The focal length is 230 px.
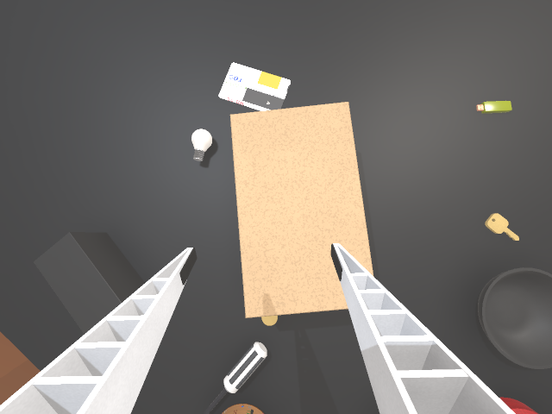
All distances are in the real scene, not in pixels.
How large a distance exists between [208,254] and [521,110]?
43.8 centimetres

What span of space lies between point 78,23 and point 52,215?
0.908 ft

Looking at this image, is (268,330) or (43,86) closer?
(268,330)

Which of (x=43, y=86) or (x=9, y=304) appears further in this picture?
(x=43, y=86)

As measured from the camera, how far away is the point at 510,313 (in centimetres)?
26.6

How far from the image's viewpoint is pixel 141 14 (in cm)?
33.4

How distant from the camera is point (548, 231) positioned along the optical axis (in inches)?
10.98

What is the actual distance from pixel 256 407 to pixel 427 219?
0.297 m

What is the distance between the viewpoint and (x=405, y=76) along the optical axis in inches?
12.15

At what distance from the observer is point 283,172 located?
0.724 ft

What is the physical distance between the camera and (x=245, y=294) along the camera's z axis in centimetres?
20.8

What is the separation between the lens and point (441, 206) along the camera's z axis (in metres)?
0.287

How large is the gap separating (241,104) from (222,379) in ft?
1.119

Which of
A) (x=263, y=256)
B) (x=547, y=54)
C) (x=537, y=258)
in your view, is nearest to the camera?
(x=263, y=256)

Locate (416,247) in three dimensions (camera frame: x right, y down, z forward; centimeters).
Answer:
(17.0, 5.0, 28.2)

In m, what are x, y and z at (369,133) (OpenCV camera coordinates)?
(0.121, -0.095, 0.301)

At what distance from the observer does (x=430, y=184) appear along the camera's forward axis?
291mm
